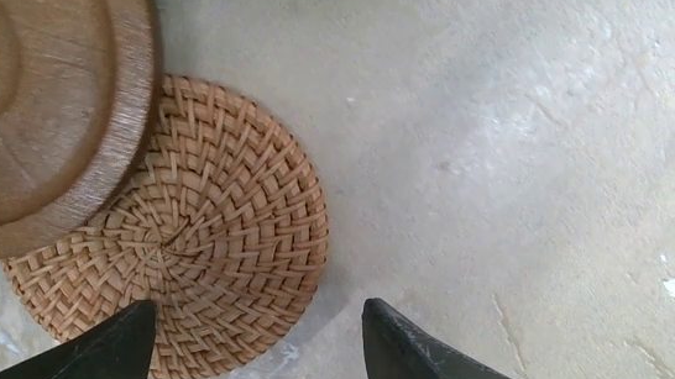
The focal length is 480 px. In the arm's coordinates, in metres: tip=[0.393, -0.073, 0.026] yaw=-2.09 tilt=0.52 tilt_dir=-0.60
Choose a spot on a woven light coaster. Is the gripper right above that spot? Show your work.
Woven light coaster: pixel (214, 235)
Spot straight below the gripper: (258, 304)
Offset right in the picture ≈ -0.013 m
Offset up in the picture ≈ 0.023 m
Picture right, in the arm's axes = (cos(yaw), sin(yaw)) = (cos(-2.09), sin(-2.09)) = (-0.496, -0.868)
Picture up, in the arm's axes = (-sin(yaw), cos(yaw)) = (0.868, -0.496)
Move = offset right × picture right + offset up × picture up = -0.013 × (-0.496, -0.868) + 0.023 × (0.868, -0.496) = (0.026, 0.000) m
Goal = tip + move = (0.393, -0.073) + (0.026, 0.000) = (0.419, -0.073) m
Length of the move = √(0.026² + 0.000²) = 0.026 m
Lined up (within 0.02 m)? 0.026 ≥ 0.02, so no
